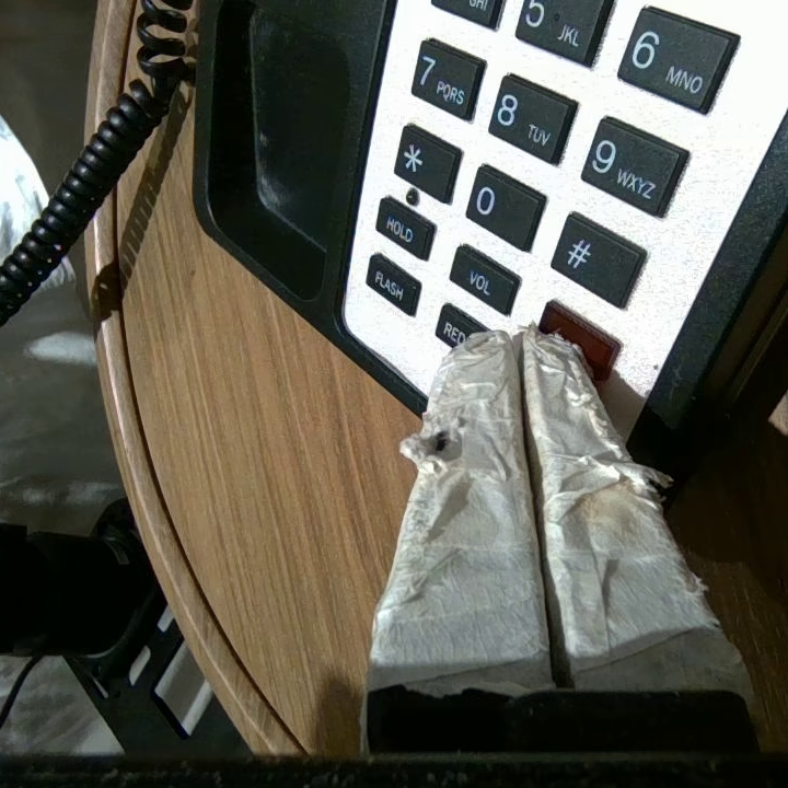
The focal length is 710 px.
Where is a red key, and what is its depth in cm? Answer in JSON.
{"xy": [580, 336], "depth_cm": 11.7}
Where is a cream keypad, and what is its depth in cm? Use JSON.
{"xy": [540, 153], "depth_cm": 11.3}
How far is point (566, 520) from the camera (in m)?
0.084
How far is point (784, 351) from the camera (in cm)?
13.1
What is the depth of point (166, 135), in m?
0.261
